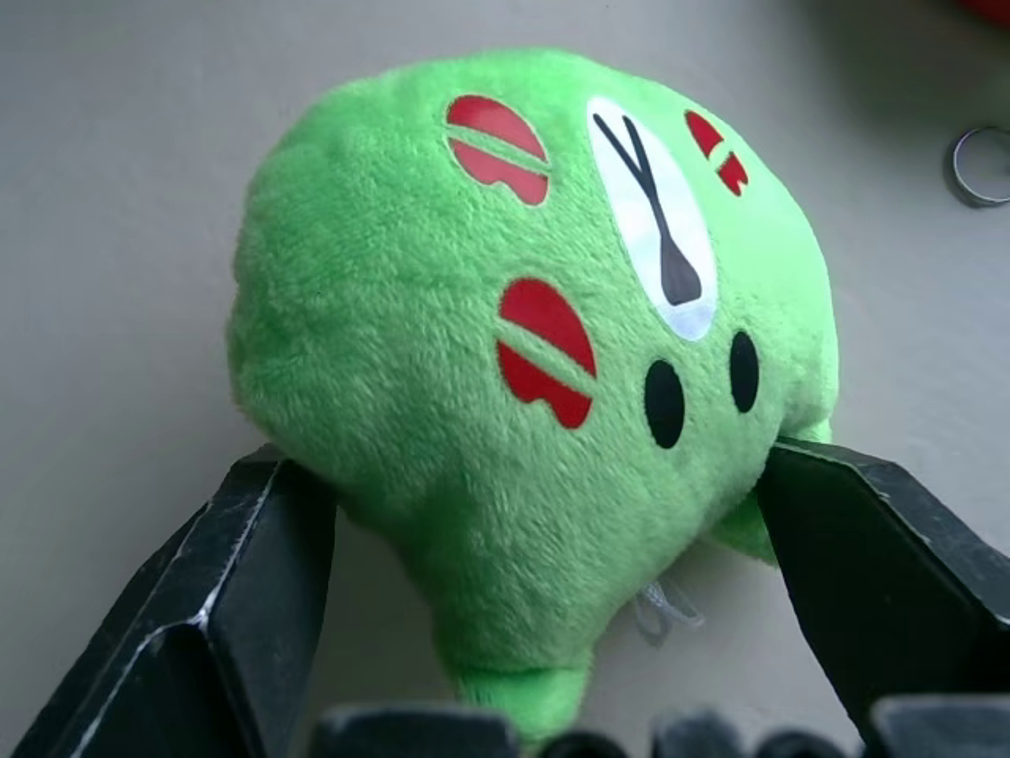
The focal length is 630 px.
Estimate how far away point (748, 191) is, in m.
0.10
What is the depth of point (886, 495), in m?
0.07
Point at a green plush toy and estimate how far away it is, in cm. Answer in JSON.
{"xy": [534, 319], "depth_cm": 6.9}
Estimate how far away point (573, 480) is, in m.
0.07
